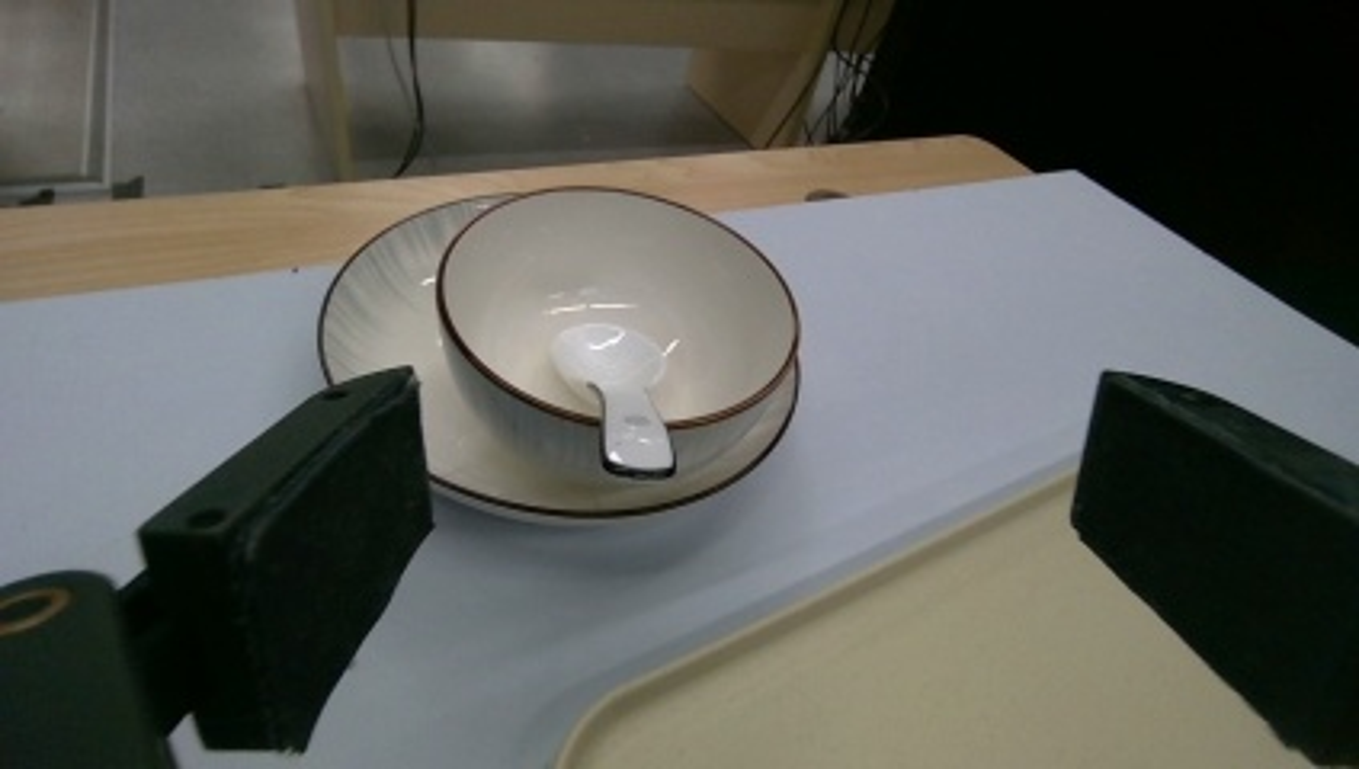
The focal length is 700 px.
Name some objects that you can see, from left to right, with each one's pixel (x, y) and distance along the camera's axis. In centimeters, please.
1. white plate: [379, 309], 26.9 cm
2. white bowl: [530, 267], 25.1 cm
3. white spoon: [616, 366], 25.2 cm
4. beige tray: [998, 639], 23.9 cm

